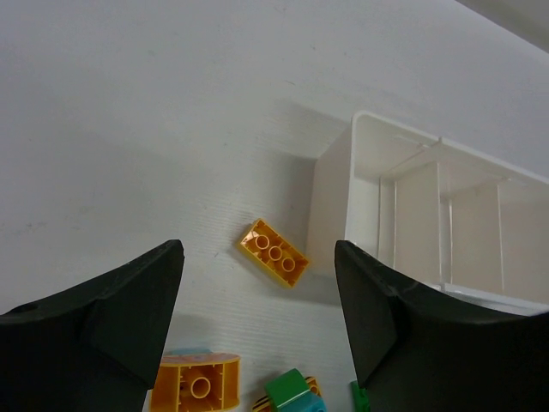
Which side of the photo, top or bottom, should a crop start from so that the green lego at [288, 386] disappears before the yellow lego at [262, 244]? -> Bottom.
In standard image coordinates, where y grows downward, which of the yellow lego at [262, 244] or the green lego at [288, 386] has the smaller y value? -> The yellow lego.
